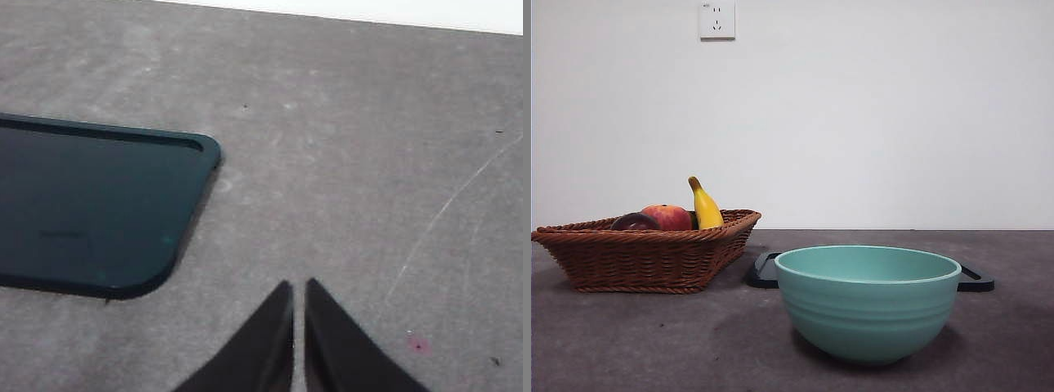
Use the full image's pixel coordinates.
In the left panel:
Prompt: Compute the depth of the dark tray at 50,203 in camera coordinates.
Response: about 0.329 m

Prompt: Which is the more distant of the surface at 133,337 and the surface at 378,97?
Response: the surface at 378,97

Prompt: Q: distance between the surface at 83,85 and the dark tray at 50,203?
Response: about 0.179 m

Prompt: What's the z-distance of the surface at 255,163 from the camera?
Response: about 0.380 m

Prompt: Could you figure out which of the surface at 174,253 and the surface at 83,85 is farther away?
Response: the surface at 83,85

